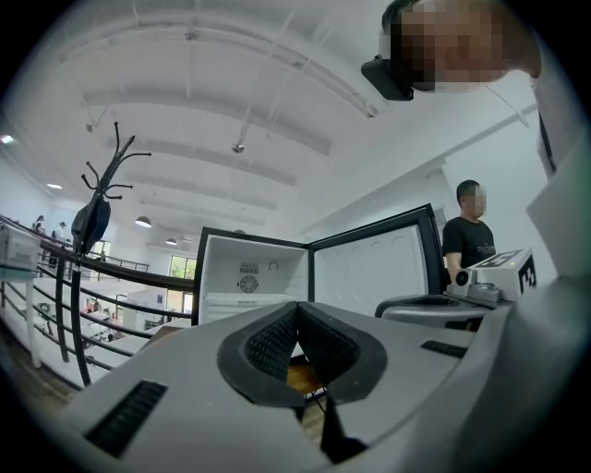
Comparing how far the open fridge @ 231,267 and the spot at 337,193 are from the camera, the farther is the spot at 337,193.
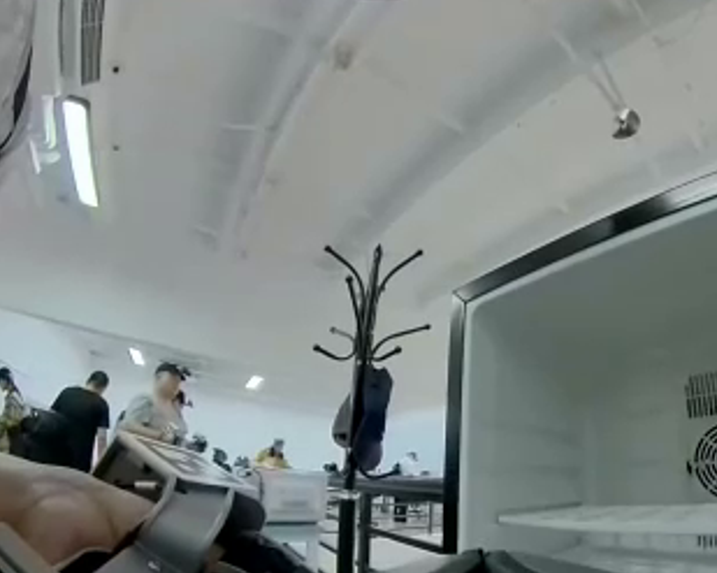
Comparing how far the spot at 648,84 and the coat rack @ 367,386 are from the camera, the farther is the spot at 648,84.
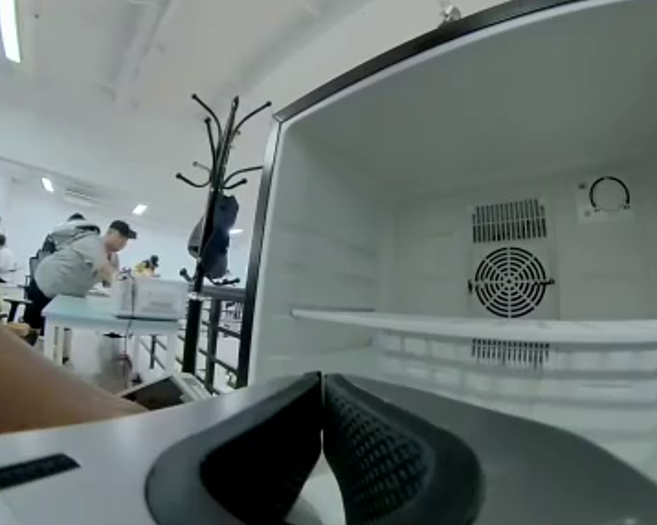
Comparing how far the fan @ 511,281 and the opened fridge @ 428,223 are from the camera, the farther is the opened fridge.
